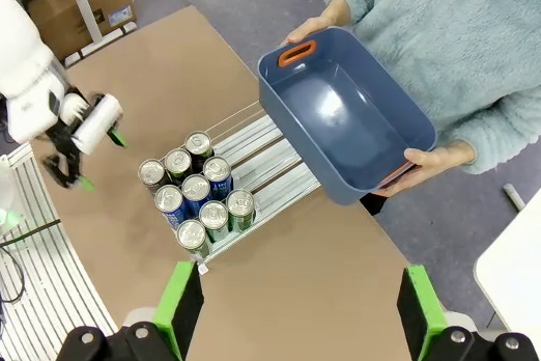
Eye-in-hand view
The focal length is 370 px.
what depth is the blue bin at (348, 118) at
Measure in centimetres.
68.6 centimetres
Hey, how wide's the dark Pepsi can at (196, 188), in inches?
1.9 inches
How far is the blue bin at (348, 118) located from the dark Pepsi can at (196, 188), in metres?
0.307 metres
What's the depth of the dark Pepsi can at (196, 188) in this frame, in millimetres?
659 millimetres
